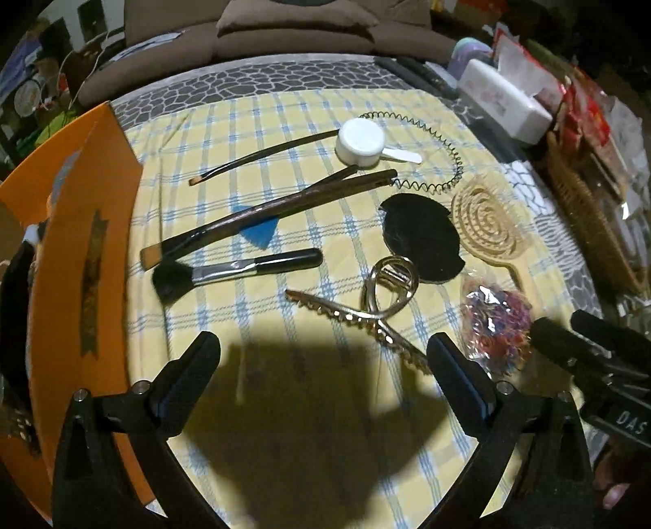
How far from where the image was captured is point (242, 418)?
125 mm

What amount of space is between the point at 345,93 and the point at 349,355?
0.328 metres

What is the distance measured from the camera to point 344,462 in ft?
0.384

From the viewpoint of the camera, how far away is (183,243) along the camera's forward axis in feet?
0.538

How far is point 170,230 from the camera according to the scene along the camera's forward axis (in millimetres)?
177

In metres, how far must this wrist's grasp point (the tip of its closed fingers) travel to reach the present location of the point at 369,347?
0.041

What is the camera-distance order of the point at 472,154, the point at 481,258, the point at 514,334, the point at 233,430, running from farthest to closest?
the point at 472,154, the point at 481,258, the point at 514,334, the point at 233,430

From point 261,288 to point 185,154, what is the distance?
17.4 cm

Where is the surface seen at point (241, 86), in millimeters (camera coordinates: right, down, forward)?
(-123, -263, 295)

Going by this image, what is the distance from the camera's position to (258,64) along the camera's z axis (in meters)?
0.341

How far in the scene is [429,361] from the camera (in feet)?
0.324

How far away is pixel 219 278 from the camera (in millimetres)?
160

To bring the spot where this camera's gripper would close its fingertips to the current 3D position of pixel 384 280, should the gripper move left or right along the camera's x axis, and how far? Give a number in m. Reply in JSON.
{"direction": "right", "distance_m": 0.043}

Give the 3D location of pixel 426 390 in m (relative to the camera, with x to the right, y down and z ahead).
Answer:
(0.068, 0.085, 0.141)

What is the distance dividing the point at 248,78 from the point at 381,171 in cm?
29.3

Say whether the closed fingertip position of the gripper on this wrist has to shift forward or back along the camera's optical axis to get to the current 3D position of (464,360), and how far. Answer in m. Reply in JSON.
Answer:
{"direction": "back", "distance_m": 0.052}

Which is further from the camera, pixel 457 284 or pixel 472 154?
pixel 472 154

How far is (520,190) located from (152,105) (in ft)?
1.845

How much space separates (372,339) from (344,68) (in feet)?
1.460

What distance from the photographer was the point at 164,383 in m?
0.063

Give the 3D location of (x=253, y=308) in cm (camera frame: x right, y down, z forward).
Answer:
(-4.6, 3.0, 15.7)

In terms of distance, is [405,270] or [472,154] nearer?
[405,270]

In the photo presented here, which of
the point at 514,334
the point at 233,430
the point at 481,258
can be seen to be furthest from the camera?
the point at 481,258

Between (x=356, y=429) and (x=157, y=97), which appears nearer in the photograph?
(x=356, y=429)

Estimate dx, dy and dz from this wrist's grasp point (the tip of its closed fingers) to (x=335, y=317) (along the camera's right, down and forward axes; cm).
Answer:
(0.8, 0.1, 2.9)

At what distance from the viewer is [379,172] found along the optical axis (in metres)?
0.205

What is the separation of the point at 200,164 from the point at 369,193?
0.537ft
